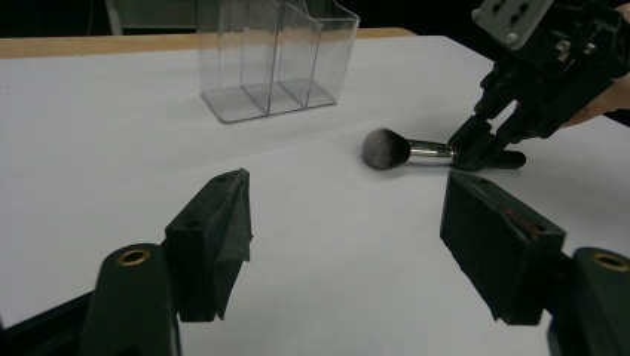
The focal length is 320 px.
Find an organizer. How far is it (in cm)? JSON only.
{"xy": [277, 43], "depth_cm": 24.9}
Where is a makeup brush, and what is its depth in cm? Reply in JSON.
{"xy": [390, 152], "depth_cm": 26.0}
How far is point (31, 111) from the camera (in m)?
0.237
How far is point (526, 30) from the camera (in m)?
0.198
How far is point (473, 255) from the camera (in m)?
0.083
